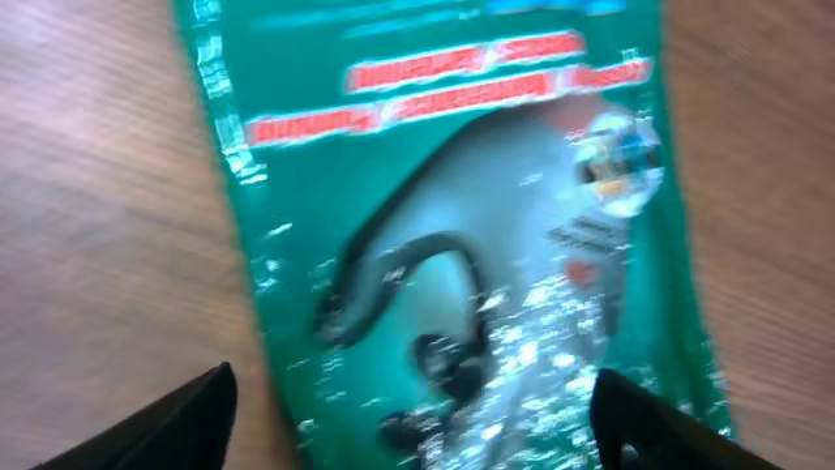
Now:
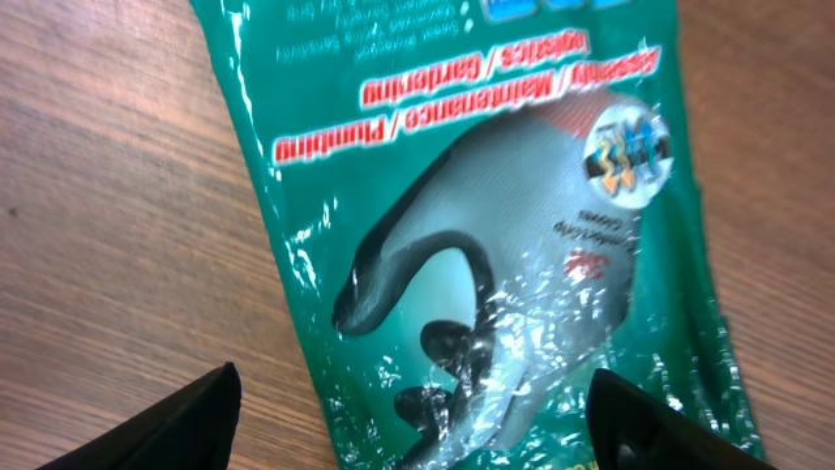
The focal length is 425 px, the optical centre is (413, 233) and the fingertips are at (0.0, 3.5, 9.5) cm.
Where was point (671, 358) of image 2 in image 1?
[661, 371]
